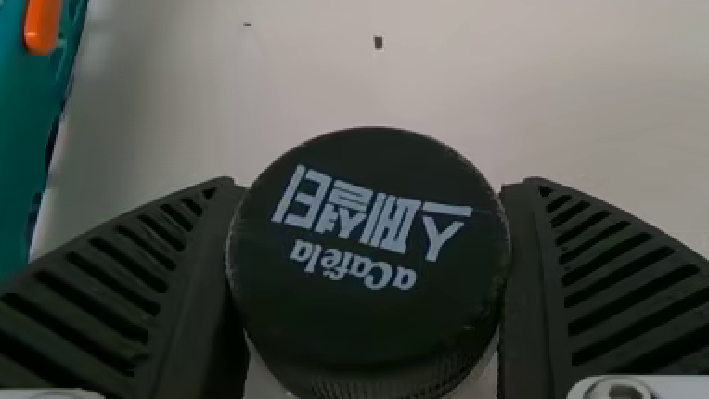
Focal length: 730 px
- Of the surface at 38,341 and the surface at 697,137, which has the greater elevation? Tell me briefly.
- The surface at 38,341 is higher.
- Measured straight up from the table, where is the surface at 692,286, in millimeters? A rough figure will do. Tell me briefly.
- Its height is 189 mm.
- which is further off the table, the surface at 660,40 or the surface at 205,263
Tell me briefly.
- It's the surface at 205,263.
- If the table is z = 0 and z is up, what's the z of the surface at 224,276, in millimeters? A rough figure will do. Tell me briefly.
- Its height is 180 mm.
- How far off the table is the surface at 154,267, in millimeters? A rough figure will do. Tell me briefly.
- It's 180 mm up.
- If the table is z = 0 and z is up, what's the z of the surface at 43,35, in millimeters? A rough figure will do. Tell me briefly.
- It's 62 mm up.
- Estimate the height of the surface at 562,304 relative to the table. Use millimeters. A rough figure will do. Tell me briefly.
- Its height is 188 mm.
